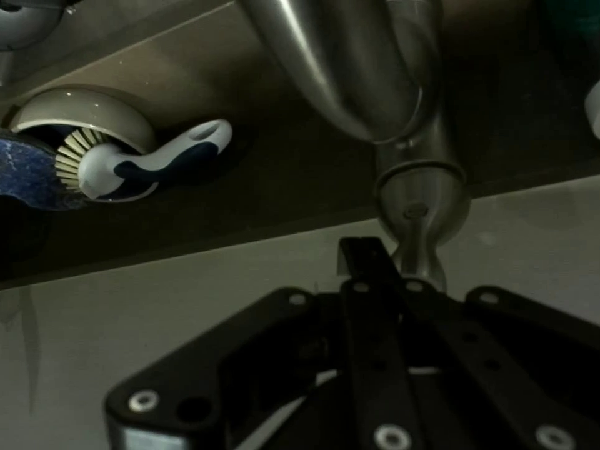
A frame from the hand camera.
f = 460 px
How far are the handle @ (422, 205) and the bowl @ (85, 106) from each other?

~28.5 centimetres

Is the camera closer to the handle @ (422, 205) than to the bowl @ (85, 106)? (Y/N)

Y

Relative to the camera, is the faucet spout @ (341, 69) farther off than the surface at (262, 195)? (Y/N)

N

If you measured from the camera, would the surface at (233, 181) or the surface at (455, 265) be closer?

the surface at (455, 265)

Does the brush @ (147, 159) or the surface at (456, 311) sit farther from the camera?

the brush @ (147, 159)

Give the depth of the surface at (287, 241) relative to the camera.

~39.9 centimetres

